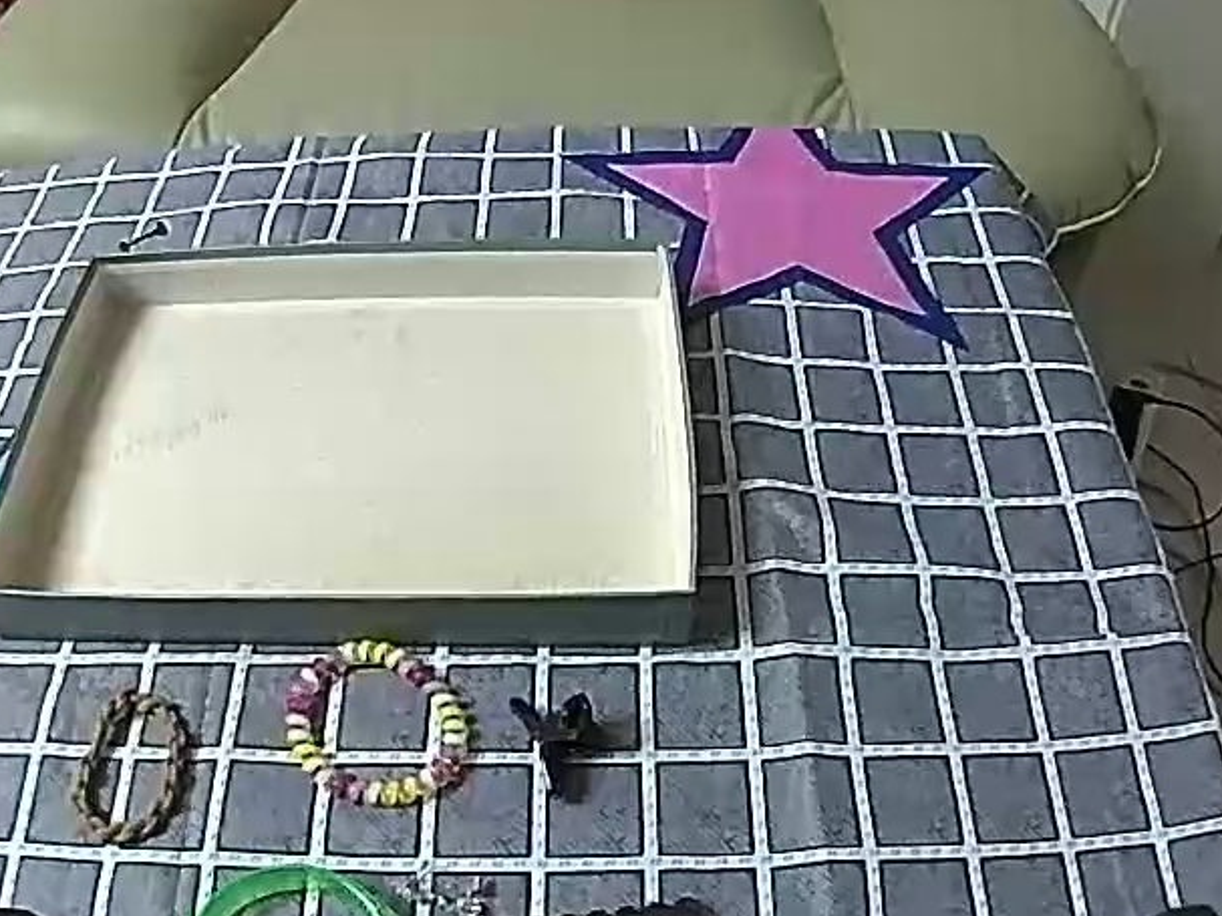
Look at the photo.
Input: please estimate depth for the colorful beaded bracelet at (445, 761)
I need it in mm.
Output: About 446 mm
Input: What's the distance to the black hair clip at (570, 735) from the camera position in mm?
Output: About 452 mm
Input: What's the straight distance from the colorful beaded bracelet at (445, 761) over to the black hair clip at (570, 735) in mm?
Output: About 47 mm
